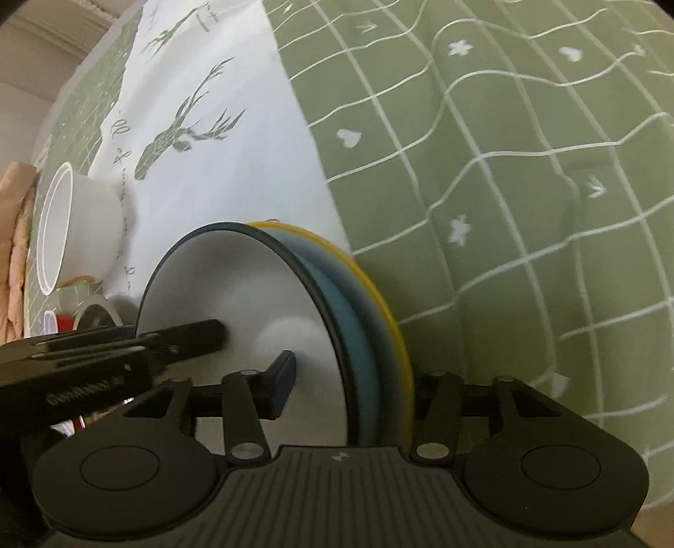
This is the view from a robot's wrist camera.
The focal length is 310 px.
Check: pixel (162, 395) nearer than 0.03 m to camera?
No
For this image, determine the depth of pixel (205, 337). Use m.
0.155 m
Camera-to-pixel (268, 52) range in m?
0.223 m
Estimate depth: pixel (449, 396). Use m.
0.081 m
distance camera pixel (230, 93)
Use m.
0.233 m
Tell me which of pixel (428, 64) and pixel (509, 240) sits nearer to the lens.
Pixel (509, 240)
